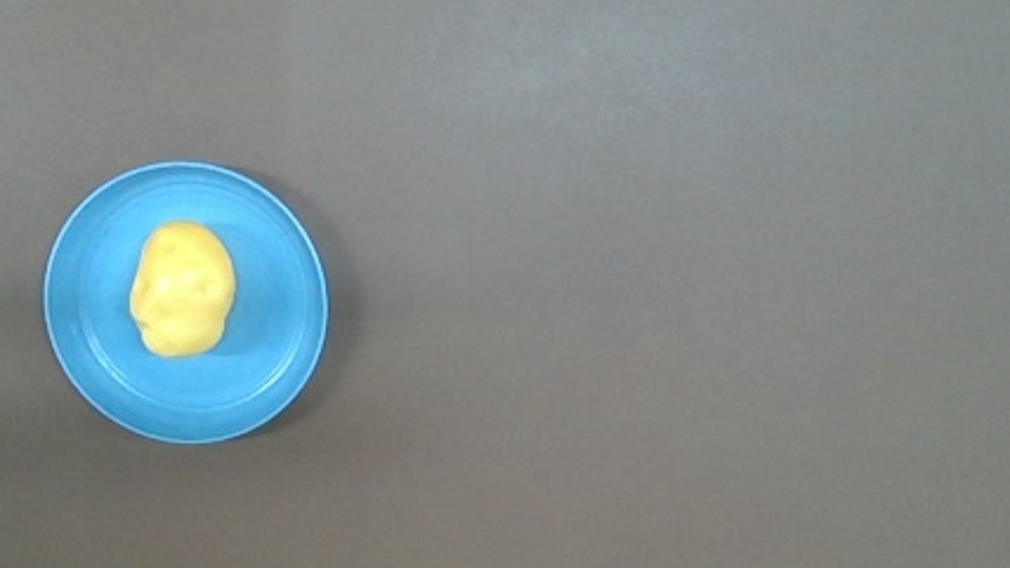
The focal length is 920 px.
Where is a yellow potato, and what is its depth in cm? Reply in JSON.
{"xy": [182, 291], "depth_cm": 59.4}
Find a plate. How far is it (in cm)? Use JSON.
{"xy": [215, 397], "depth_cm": 64.9}
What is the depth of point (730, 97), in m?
0.621
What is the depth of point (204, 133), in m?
0.634
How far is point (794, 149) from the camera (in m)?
0.625
